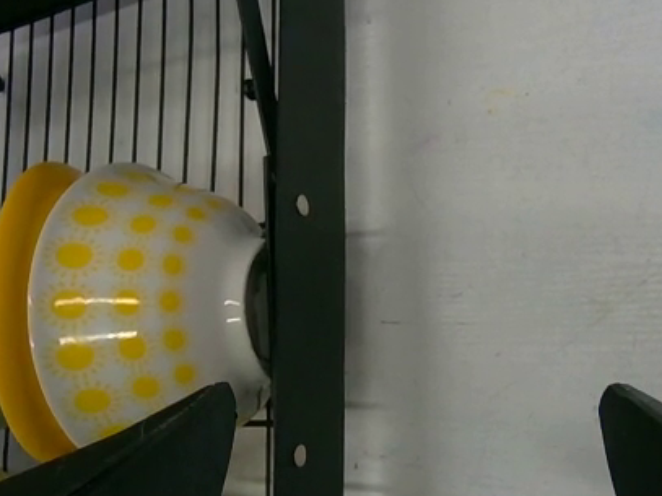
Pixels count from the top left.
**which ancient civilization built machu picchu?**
machu picchu was built by the inca.

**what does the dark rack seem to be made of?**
it looks like it's made of black-coated metal.

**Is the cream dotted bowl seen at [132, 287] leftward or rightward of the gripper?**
left

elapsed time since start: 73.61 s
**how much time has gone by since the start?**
73.61 s have gone by since the start.

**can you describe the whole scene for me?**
a white bowl with yellow sun-like shapes is lying on its side in a black wire rack, with a yellow-orange bowl or rim next to it. a dark upright post with holes runs down the picture, and a plain pale surface fills the right side. dark gripper fingers poke in near the bottom corners.

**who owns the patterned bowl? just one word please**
unknown

